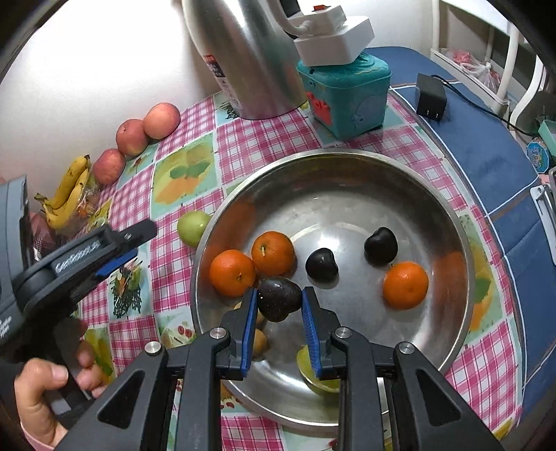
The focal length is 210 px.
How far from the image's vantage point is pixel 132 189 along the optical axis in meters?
0.303

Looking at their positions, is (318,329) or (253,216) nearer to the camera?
(318,329)

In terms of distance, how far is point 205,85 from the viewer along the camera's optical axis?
319mm

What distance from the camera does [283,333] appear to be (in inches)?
6.72

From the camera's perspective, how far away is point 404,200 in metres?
0.160

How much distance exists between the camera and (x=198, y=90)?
322mm

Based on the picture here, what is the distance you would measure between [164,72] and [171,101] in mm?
70

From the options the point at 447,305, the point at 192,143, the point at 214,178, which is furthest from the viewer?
the point at 192,143

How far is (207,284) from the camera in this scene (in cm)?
17.9

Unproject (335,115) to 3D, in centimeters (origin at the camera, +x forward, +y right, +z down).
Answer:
(18.2, 5.8, -12.3)

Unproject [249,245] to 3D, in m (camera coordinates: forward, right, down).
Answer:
(0.202, -0.026, 0.007)

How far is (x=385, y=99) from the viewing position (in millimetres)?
168

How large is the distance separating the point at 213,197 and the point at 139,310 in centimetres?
17.5

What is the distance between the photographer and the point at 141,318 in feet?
0.715

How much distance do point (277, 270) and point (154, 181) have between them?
0.823 feet

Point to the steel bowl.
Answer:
(463, 243)

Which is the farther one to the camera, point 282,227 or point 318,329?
point 282,227

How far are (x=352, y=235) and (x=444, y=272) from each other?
9.0cm
